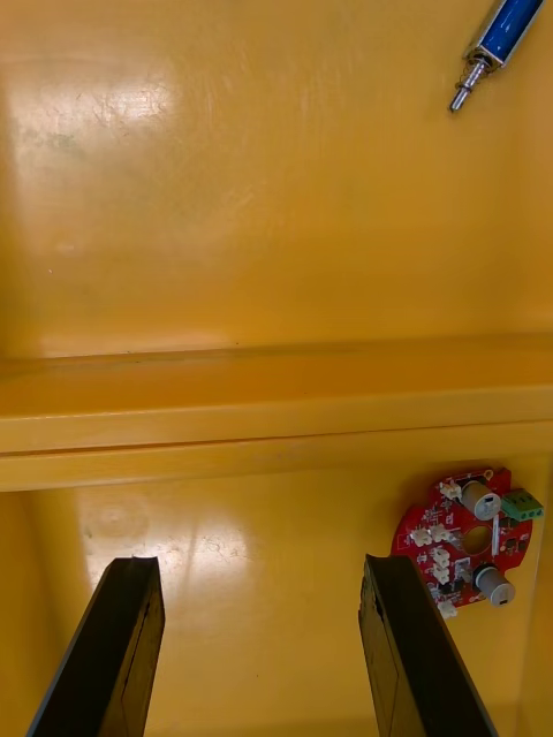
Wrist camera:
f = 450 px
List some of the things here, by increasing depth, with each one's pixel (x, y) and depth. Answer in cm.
1. blue metal solenoid: [502, 30]; 18.4 cm
2. yellow plastic bin: [262, 290]; 22.5 cm
3. red circuit board: [513, 542]; 26.8 cm

